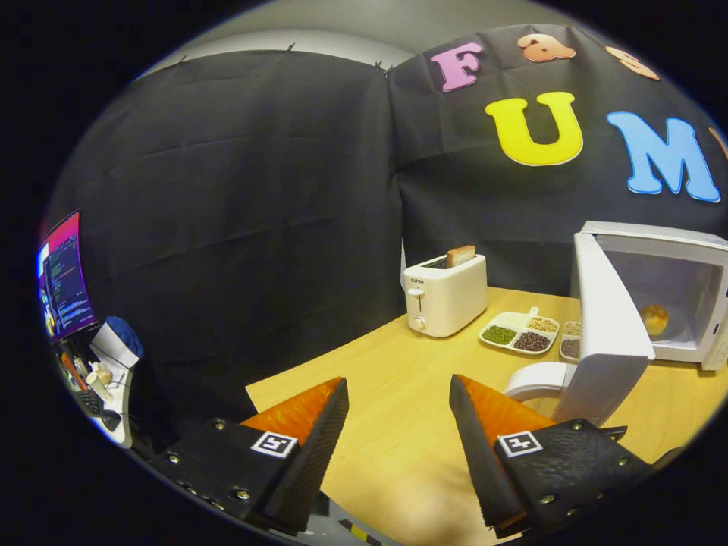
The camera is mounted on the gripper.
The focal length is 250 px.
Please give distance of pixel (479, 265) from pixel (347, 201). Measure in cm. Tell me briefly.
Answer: My estimate is 51.8 centimeters.
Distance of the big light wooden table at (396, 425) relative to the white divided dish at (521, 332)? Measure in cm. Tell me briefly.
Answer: approx 34.4 centimeters
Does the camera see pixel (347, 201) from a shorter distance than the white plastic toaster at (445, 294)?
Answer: nope
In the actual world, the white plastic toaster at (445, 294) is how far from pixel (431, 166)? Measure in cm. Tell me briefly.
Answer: Approximately 64.1 centimeters.
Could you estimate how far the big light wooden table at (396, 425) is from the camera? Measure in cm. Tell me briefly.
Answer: The big light wooden table at (396, 425) sits about 29.4 centimeters away.
